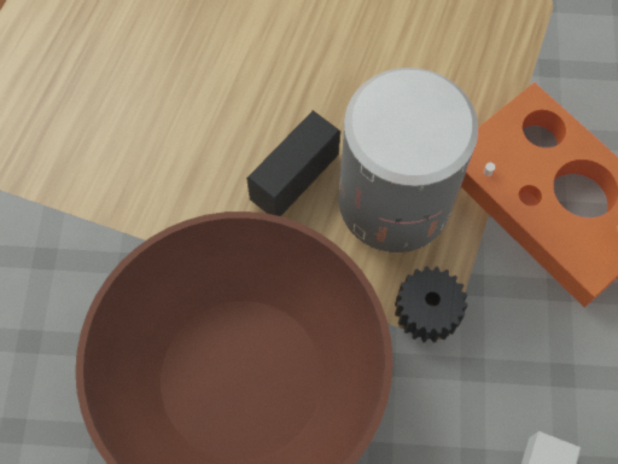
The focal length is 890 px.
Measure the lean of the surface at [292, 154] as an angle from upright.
Around 90 degrees.
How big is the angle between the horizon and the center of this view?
Around 68 degrees.
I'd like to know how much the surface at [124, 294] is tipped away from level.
Around 68 degrees.
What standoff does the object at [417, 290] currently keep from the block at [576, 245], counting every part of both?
Around 0.05 metres.
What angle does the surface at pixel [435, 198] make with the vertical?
Around 0 degrees.
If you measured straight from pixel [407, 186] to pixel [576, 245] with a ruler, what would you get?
Around 0.14 metres.
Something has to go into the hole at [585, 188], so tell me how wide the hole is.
Around 0.04 metres.
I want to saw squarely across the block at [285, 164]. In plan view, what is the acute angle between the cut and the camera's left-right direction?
Around 40 degrees.
